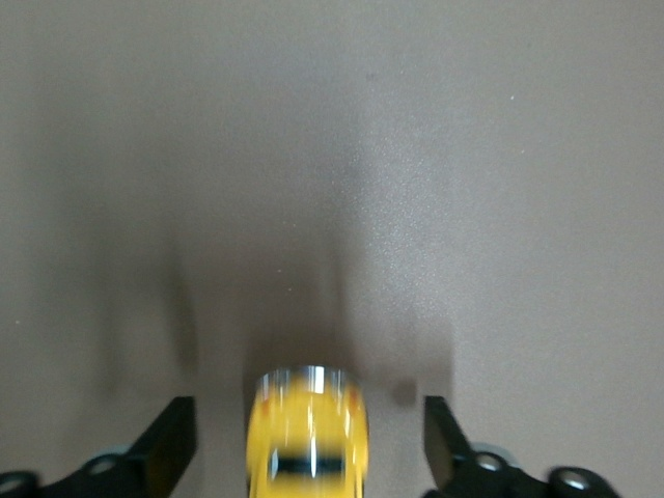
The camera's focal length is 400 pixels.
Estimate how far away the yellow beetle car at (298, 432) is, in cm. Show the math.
Actual span ≈ 3.9 cm
Edge pixels: (248, 432), (367, 432)
Span in the image = 367 - 248 = 119 px
Distance from the camera = focal length * actual span / span in the image = 400 * 3.9 / 119 = 13.1 cm
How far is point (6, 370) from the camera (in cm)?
15.3
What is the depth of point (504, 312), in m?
0.16
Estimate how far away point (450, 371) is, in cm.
16.1
